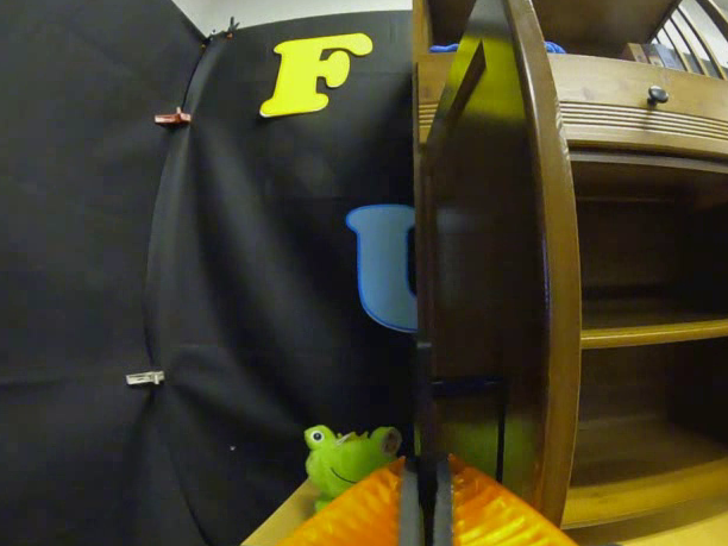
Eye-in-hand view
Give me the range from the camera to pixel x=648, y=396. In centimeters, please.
That's 63.2 centimeters.
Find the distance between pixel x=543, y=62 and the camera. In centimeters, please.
11.7 centimeters from the camera.
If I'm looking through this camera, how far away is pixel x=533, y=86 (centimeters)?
Maybe 11.7 centimeters.
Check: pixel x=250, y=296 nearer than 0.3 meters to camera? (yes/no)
No.
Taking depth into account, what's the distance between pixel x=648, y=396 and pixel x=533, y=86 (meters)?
roughly 0.860 meters
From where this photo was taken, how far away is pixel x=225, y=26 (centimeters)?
Looks like 94.6 centimeters.
